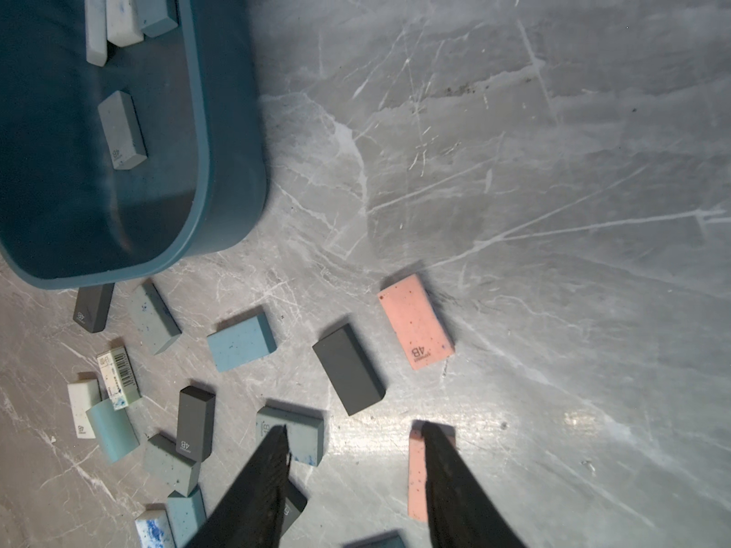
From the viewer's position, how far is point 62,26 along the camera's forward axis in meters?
0.208

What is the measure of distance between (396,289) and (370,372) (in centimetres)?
4.9

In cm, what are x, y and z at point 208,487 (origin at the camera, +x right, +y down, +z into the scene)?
(-11.9, 15.1, 23.1)

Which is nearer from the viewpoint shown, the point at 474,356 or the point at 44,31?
the point at 474,356

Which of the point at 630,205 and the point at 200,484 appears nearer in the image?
the point at 630,205

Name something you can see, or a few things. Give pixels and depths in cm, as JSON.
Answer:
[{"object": "box", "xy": [231, 142], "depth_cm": 14.8}]

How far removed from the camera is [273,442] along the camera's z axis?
0.084 m

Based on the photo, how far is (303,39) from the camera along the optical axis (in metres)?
0.179

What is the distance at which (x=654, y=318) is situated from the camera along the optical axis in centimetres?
14.6

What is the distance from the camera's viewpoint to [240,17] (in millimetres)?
174

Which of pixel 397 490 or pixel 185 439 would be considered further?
pixel 185 439

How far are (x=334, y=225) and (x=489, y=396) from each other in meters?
0.125

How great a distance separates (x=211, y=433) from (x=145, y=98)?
0.753 feet

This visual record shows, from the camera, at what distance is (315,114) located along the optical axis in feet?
0.595

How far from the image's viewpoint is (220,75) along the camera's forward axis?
144mm

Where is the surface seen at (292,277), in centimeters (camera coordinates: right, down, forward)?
(-4.7, 0.2, 19.6)

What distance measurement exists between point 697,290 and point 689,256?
1.4 centimetres

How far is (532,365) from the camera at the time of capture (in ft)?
0.533
